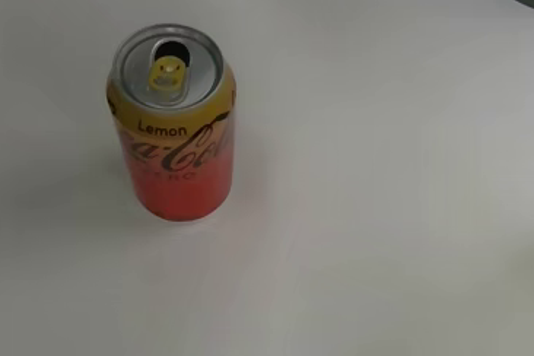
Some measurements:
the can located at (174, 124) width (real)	5.9 centimetres
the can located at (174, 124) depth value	27.4 centimetres
